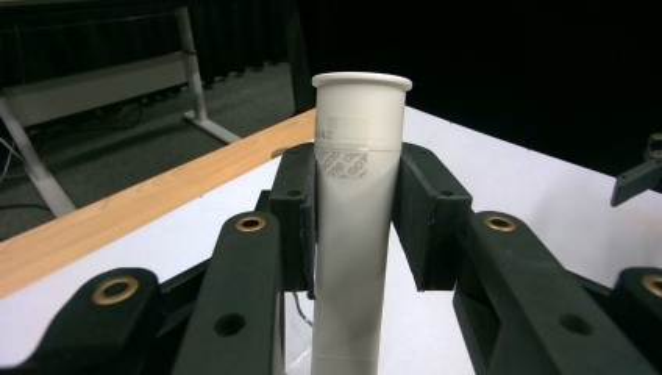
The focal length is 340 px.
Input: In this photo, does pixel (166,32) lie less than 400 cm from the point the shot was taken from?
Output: Yes
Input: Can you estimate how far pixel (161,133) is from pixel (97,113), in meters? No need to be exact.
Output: 0.41 m
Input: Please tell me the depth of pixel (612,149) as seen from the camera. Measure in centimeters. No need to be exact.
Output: 71 cm
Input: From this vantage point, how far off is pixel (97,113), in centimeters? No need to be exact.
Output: 186 cm
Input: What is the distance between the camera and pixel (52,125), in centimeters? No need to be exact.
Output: 174 cm
